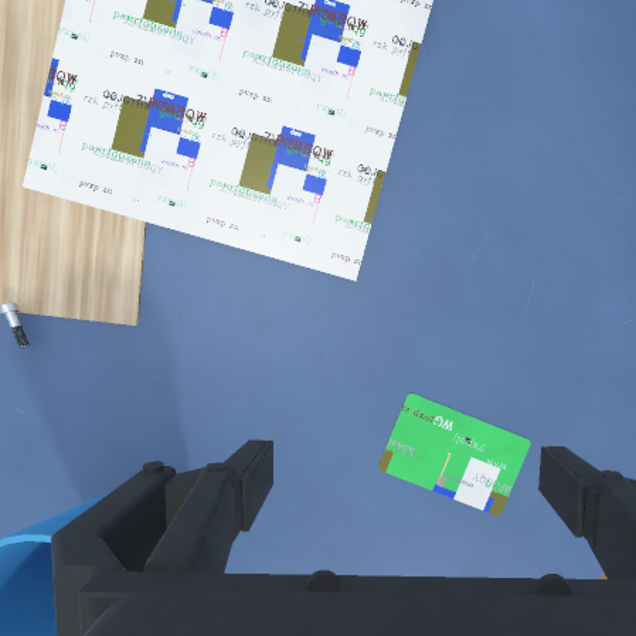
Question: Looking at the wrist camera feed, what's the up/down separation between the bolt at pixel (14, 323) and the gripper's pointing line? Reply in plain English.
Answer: Shift 3.1 cm up to line up.

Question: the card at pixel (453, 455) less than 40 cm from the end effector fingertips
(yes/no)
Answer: Yes.

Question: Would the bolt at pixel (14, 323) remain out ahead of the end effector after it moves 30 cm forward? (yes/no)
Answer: No.

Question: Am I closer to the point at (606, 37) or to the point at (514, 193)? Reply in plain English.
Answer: That's the point at (514, 193).

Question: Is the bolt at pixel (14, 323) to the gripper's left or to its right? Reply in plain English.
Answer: Left for the bolt at pixel (14, 323).

